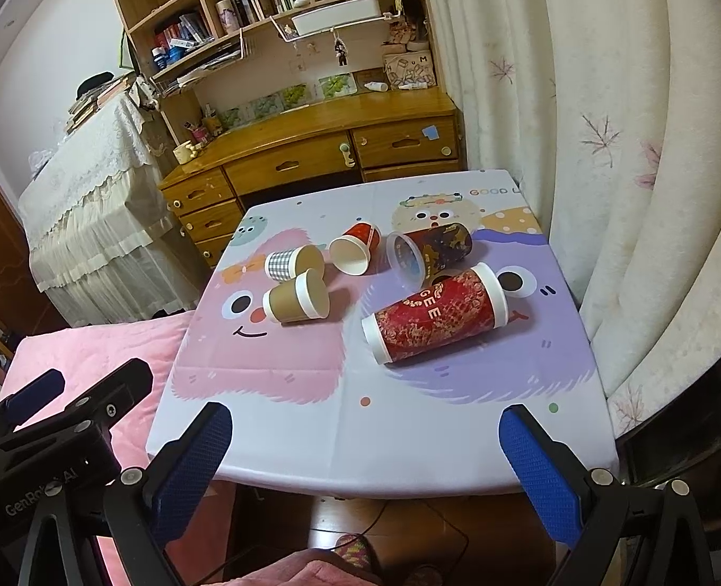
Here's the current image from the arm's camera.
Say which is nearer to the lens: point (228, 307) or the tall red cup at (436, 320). the tall red cup at (436, 320)
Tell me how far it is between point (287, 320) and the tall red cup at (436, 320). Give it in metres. about 0.231 m
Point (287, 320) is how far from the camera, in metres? about 0.484 m
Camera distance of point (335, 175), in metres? about 1.109 m
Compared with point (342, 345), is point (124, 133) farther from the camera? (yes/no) yes
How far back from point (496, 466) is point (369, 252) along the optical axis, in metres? about 0.224 m
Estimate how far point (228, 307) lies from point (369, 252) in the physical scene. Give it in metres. about 0.281 m
